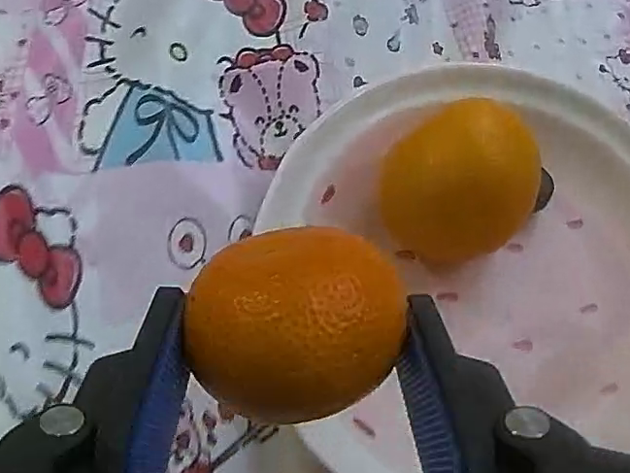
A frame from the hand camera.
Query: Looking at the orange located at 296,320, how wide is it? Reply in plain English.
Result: Width-wise, the orange located at 296,320 comes in at 4.0 cm.
